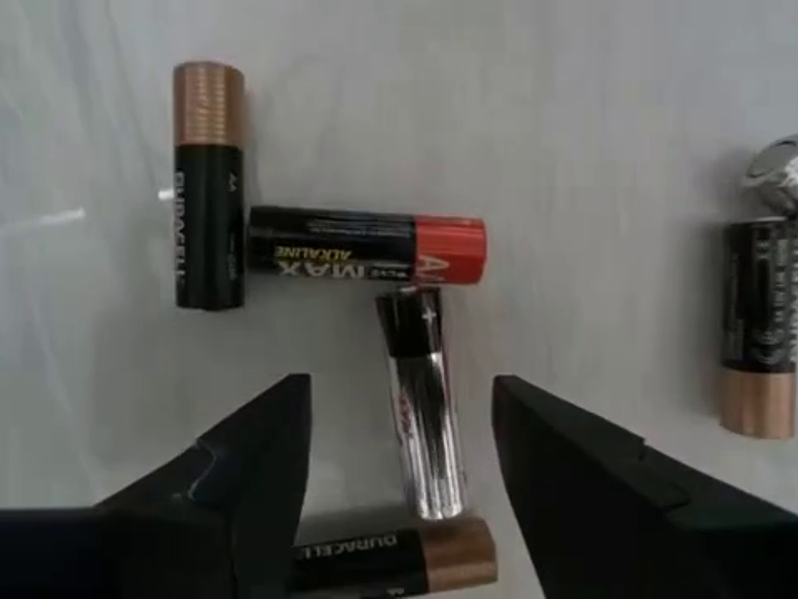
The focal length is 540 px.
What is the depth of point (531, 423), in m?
0.086
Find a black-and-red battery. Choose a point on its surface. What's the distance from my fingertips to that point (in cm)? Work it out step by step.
Where the fingertips would meet: at (401, 394), depth ~ 10.9 cm
Black-and-red battery: at (369, 247), depth ~ 10.3 cm
Forward = object depth - fingertip depth = 10.3 - 10.9 = -0.6 cm
Right of the fingertips ~ -0.7 cm
Down from the fingertips ~ -2.9 cm
Total distance = sqrt(forward**2 + right**2 + down**2) = sqrt((-0.6)**2 + (-0.7)**2 + (-2.9)**2) = 3.0 cm
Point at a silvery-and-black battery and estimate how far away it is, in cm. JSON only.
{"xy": [419, 415], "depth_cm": 11.4}
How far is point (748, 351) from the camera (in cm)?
11.9
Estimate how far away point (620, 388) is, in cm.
12.4
